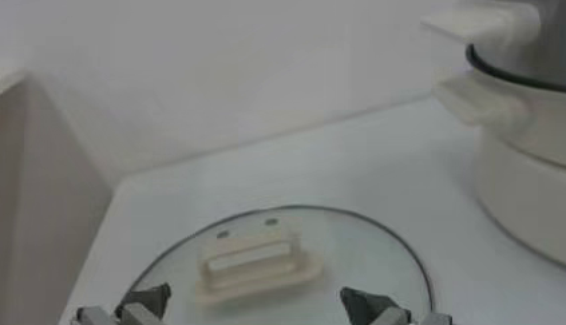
1. What is the depth separation between point (498,207) and point (125,99), the farther of the two? Tell me briefly.
Point (125,99) sits 23.1 cm further back.
